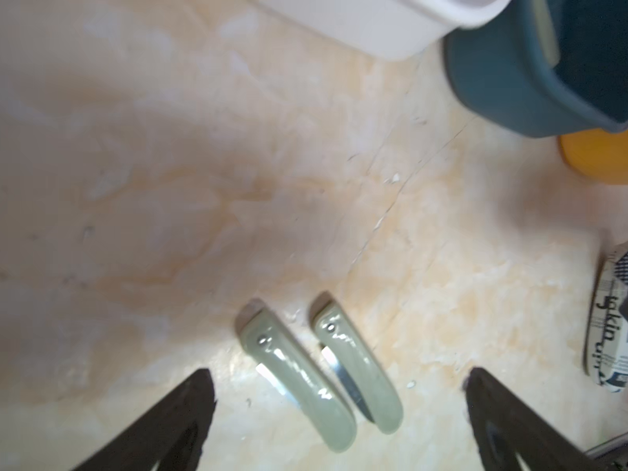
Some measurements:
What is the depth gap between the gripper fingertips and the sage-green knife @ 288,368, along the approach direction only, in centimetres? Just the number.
3.5
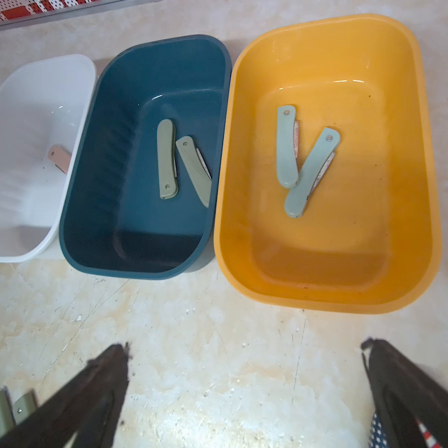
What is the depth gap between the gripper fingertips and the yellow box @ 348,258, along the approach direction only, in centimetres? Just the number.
14.0
